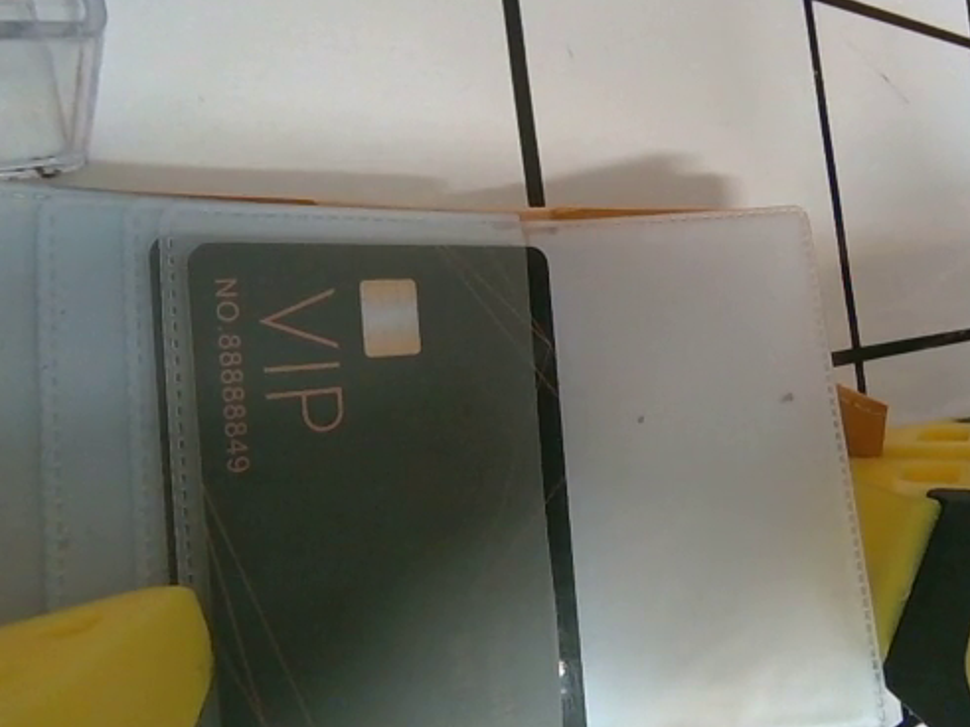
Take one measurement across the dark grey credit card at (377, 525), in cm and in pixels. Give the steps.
Real span: about 5.2 cm
Edges: (209, 537), (566, 512)
Span in the image = sqrt((566 - 209)^2 + (537 - 512)^2) = 358 px
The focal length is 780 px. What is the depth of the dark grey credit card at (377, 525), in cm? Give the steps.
Depth = focal length * real span / span in the image = 780 * 5.2 / 358 = 11.3 cm
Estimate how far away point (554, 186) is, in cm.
15.2
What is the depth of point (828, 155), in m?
0.210
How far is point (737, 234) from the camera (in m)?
0.139
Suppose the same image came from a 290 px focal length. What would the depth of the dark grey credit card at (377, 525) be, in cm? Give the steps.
Depth = focal length * real span / span in the image = 290 * 5.2 / 358 = 4.2 cm
